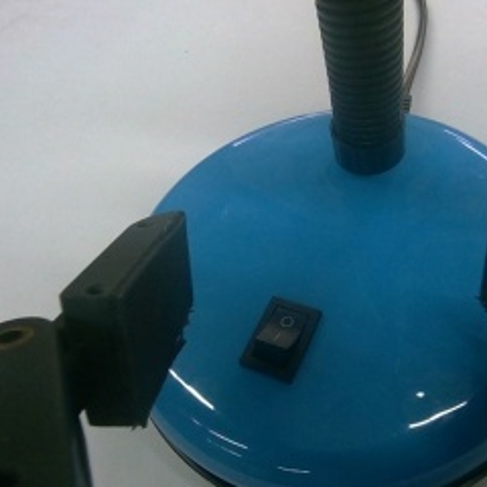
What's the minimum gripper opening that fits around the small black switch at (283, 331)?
14 millimeters
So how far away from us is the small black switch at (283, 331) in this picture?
116 millimeters
